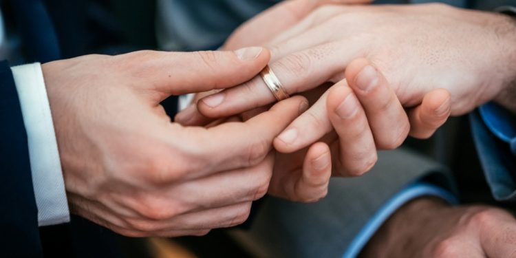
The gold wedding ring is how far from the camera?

about 42.2 cm

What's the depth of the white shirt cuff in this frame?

about 37.4 cm

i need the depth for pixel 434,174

about 53.1 cm

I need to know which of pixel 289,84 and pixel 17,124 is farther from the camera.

pixel 289,84

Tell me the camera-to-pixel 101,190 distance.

about 37.8 cm

